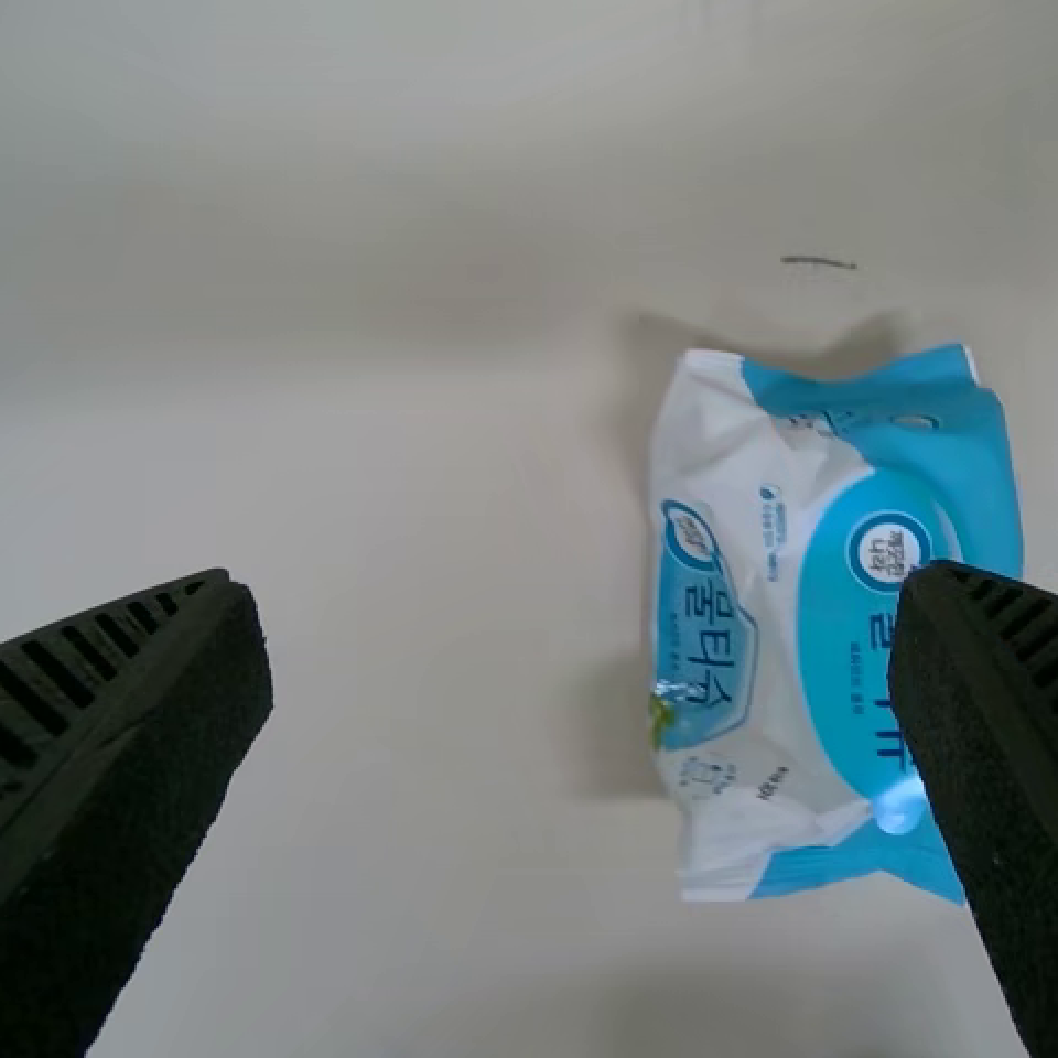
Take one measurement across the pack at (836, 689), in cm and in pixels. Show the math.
True span ~ 13.0 cm
Edges: (833, 379), (838, 879)
Span in pixels = sqrt((838 - 833)**2 + (879 - 379)**2) = 500 px
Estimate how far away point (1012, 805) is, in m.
0.080
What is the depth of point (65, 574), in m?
0.214
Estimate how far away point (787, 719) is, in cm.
20.1
